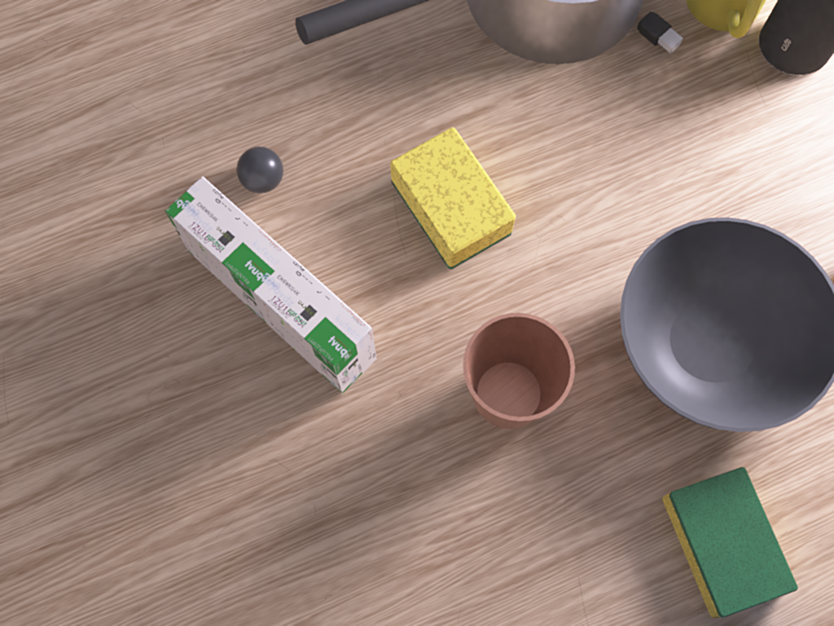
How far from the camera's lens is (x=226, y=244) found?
75.3 cm

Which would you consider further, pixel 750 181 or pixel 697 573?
pixel 750 181

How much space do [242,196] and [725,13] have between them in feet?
1.50

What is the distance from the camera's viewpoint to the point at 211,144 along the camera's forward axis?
2.871 feet

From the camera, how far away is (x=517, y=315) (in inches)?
28.83

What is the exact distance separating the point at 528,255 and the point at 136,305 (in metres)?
0.33

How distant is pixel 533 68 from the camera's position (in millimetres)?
898

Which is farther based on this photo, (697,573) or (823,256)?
(823,256)

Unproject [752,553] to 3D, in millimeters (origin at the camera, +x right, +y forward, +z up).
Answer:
(250, 739, -178)

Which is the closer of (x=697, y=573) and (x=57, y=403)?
(x=697, y=573)

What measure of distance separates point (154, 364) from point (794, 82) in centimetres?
61.2

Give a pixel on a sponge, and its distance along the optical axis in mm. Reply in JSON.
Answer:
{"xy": [452, 198], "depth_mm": 816}

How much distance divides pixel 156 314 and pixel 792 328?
20.46 inches

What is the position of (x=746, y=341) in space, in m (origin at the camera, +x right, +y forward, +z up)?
(0.270, 0.814, -0.023)

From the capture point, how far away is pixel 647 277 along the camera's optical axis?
0.80m

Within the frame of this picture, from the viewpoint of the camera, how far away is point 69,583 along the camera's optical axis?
76.1 cm

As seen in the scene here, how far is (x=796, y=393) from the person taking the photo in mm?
771

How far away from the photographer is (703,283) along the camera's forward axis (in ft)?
2.71

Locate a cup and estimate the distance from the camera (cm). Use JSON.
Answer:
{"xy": [517, 369], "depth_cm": 80.7}
